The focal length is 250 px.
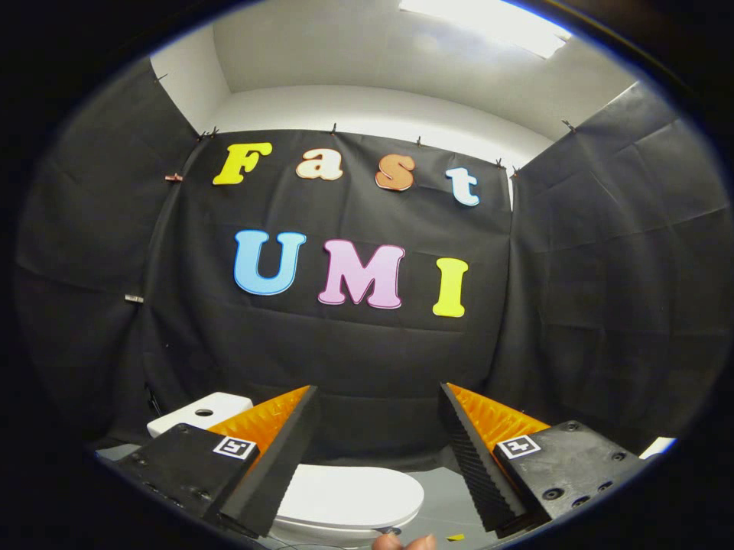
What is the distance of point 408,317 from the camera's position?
1.02m

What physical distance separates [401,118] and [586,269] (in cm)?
142.1

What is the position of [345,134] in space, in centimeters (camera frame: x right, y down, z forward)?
(-13.3, -89.8, 118.1)

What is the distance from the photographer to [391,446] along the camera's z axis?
2.973ft

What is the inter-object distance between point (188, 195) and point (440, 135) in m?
1.51

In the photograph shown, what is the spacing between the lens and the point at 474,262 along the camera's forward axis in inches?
44.10

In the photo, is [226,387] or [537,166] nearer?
[226,387]

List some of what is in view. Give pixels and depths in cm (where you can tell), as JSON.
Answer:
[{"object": "toilet", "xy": [314, 489]}, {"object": "black booth wall", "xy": [360, 359], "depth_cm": 95.2}, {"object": "white tank", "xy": [203, 412], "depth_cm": 45.8}]

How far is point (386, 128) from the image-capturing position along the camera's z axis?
4.116ft

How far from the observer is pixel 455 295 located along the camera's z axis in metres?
1.07

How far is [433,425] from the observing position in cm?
95.0

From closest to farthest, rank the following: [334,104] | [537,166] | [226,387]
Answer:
[226,387] < [537,166] < [334,104]

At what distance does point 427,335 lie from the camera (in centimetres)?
101.2

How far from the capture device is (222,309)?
91.2cm

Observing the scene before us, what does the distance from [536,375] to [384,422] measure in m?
0.70

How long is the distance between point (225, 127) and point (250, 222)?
2.995 feet

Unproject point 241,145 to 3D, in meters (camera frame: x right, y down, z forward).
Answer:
(-0.712, -0.838, 1.098)

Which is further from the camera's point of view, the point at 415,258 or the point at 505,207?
the point at 505,207
